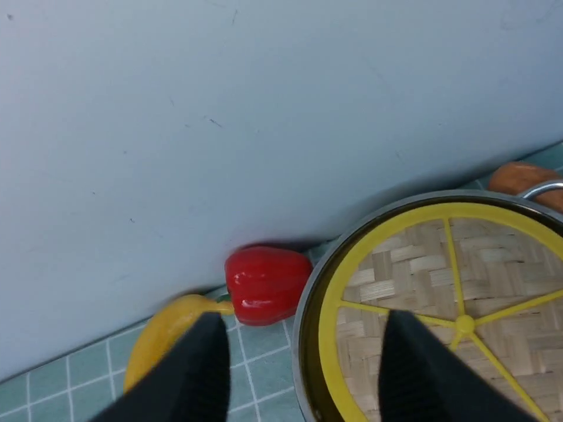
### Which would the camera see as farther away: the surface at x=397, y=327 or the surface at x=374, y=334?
the surface at x=374, y=334

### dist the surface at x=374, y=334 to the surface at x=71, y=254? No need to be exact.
10in

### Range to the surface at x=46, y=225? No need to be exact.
15in

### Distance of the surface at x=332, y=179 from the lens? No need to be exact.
18in

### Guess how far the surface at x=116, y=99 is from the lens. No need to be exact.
12in

